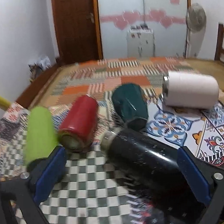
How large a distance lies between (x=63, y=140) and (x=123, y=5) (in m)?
2.113

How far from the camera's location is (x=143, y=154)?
0.493 ft

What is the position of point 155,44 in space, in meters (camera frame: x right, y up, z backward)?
(0.693, 1.091, -1.901)

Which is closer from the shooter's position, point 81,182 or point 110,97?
point 81,182

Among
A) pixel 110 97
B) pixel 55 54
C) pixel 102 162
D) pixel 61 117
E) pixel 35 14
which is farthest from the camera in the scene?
pixel 55 54

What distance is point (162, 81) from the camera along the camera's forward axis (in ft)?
2.714

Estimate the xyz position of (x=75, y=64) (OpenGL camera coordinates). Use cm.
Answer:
(-38.5, 48.5, -131.1)

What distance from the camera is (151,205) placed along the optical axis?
0.142 metres

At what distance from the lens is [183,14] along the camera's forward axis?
5.018 feet

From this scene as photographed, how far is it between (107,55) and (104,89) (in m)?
1.465

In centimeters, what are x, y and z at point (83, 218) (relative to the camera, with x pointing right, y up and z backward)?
(-4.0, -14.1, -13.6)

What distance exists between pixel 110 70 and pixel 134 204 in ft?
3.333

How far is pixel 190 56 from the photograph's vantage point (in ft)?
6.254

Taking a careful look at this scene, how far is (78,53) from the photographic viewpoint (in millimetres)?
2518

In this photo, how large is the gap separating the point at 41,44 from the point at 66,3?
3.157ft

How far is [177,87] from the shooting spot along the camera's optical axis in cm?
26.1

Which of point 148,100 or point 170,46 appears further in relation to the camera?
point 170,46

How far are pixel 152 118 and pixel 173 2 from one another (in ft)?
7.375

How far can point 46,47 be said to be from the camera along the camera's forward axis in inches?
82.39

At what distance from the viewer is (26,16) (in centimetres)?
129.0

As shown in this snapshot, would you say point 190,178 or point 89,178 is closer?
point 190,178

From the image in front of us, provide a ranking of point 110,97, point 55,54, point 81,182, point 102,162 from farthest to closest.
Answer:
1. point 55,54
2. point 110,97
3. point 102,162
4. point 81,182

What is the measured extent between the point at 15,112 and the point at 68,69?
30.91 inches
